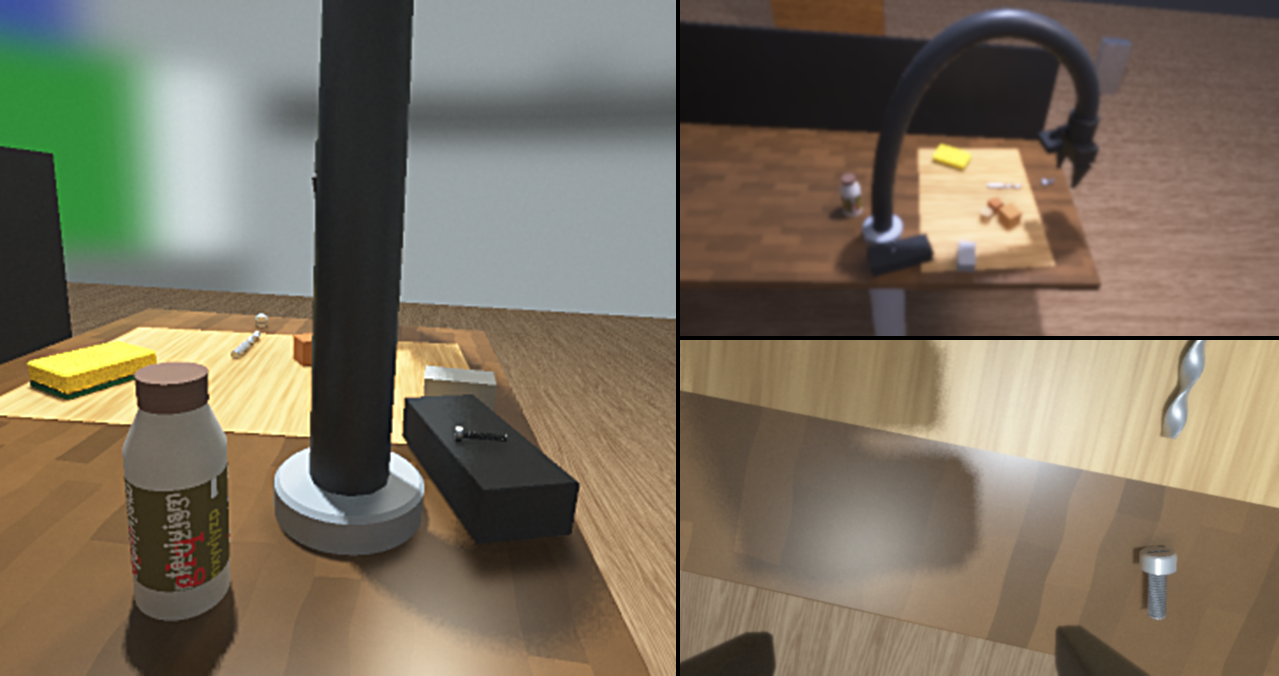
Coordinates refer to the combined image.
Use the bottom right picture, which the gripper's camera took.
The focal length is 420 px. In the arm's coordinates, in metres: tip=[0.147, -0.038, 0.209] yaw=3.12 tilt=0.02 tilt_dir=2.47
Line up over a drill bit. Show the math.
Drill bit: pixel (1190, 370)
Where the gripper would land: (942, 511)
Error right in the image ≈ 0.128 m
Error up in the image ≈ 0.075 m
Image right, in the arm's axes = (cos(yaw), sin(yaw)) = (cos(3.12), sin(3.12)) = (-1.000, 0.022)
Image up, in the arm's axes = (-sin(yaw), cos(yaw)) = (-0.022, -1.000)
Move = error right × image right + error up × image up = 0.128 × (-1.000, 0.022) + 0.075 × (-0.022, -1.000) = (-0.130, -0.072) m
Goal = tip + move = (0.147, -0.038) + (-0.130, -0.072) = (0.017, -0.110) m
Distance to move = √((-0.130)² + (-0.072)²) = 0.149 m
Lined up already (within 0.02 m)? 0.149 ≥ 0.02, so no
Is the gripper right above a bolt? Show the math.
Bolt: pixel (1157, 571)
Where the gripper would land: (942, 511)
Error right in the image ≈ 0.116 m
Error up in the image ≈ -0.030 m
Image right, in the arm's axes = (cos(yaw), sin(yaw)) = (cos(3.12), sin(3.12)) = (-1.000, 0.022)
Image up, in the arm's axes = (-sin(yaw), cos(yaw)) = (-0.022, -1.000)
Move = error right × image right + error up × image up = 0.116 × (-1.000, 0.022) + (-0.030) × (-0.022, -1.000) = (-0.115, 0.033) m
Goal = tip + move = (0.147, -0.038) + (-0.115, 0.033) = (0.032, -0.005) m
Distance to move = √((-0.115)² + 0.033²) = 0.120 m
Lined up (within 0.02 m)? 0.120 ≥ 0.02, so no
